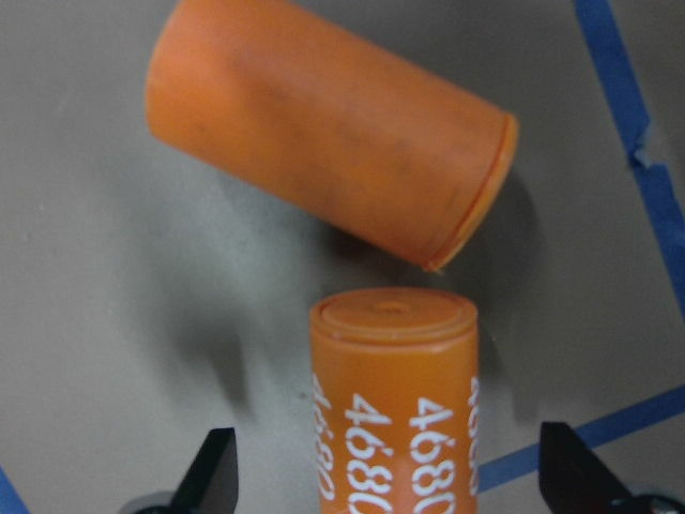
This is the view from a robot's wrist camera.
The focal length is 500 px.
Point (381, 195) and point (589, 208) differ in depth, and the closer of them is point (381, 195).
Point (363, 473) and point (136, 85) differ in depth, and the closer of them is point (363, 473).
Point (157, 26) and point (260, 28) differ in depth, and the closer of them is point (260, 28).
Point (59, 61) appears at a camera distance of 145 mm.
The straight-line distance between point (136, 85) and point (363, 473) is 126 mm.
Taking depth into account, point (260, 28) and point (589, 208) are 109 mm apart.
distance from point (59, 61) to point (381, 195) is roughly 105 mm
